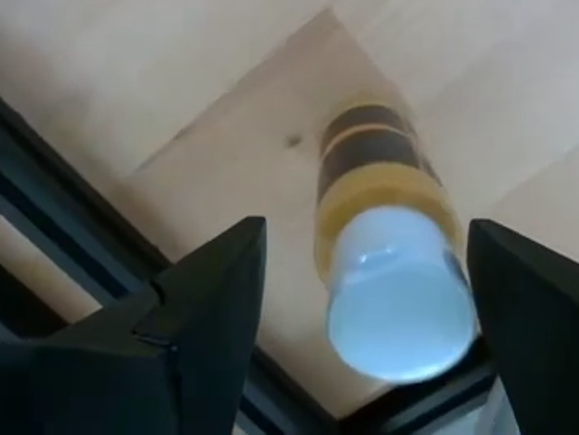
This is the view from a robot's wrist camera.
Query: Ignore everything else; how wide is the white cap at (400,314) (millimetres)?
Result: 25
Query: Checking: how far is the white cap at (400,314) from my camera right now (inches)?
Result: 3.7
